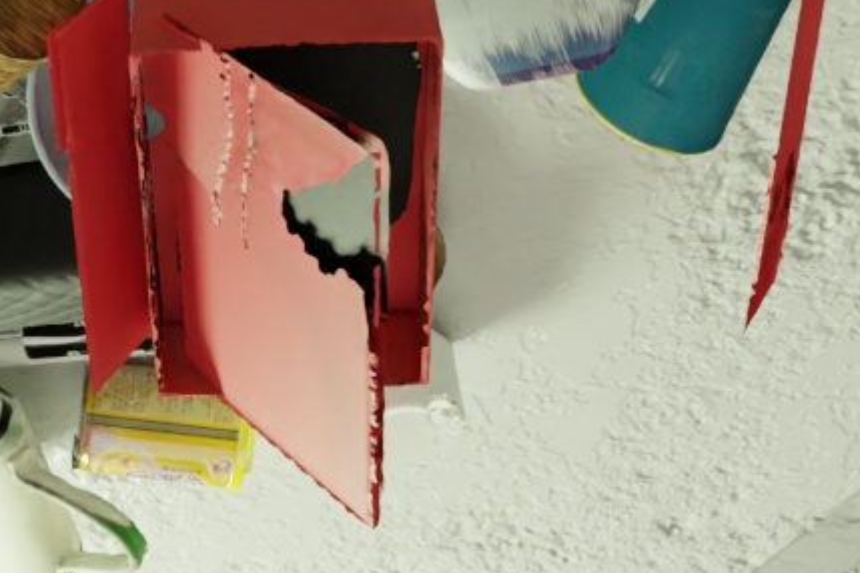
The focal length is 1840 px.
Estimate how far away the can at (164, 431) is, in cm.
109.5
